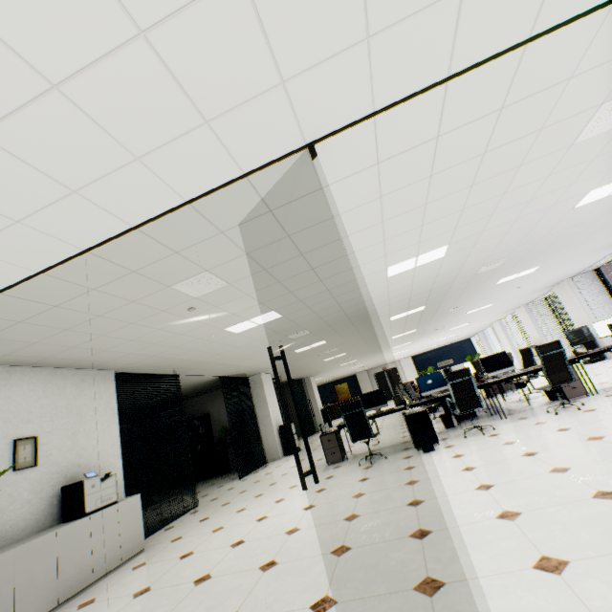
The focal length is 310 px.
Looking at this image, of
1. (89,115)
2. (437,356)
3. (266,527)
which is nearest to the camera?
(89,115)

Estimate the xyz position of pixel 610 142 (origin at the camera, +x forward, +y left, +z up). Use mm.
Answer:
(3318, -3303, 1768)

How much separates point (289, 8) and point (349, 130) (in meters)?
0.86

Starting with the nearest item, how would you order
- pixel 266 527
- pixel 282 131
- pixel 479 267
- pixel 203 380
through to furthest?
1. pixel 282 131
2. pixel 266 527
3. pixel 479 267
4. pixel 203 380

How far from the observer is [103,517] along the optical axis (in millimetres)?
4270

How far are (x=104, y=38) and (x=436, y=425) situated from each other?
8.87m

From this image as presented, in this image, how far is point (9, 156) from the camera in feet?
5.51

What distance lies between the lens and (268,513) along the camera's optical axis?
4.72 meters

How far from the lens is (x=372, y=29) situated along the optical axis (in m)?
1.60

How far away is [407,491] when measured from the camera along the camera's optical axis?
152 inches

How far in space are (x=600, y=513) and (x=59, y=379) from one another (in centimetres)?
663

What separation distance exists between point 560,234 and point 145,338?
7.76 m

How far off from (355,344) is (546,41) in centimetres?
1006

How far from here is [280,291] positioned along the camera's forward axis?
4.57 metres

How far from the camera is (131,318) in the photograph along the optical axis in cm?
401

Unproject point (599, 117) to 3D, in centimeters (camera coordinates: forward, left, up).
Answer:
(283, -271, 175)

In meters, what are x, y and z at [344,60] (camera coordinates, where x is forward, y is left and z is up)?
(1.71, -0.22, 1.37)

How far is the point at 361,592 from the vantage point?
2.17 meters

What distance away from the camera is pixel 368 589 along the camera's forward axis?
2176 millimetres

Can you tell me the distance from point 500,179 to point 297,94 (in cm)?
269

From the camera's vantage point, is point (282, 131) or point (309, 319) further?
point (309, 319)

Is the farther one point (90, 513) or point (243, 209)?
point (90, 513)
